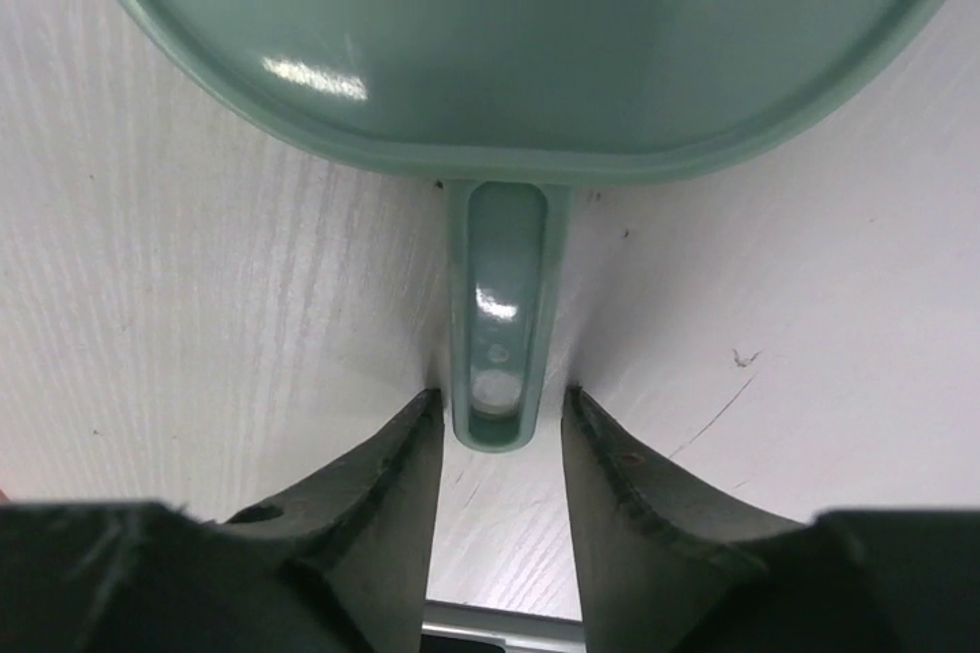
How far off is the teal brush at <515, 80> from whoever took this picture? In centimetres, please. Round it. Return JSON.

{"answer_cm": 9}

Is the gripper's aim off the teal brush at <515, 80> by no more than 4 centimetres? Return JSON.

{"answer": false}

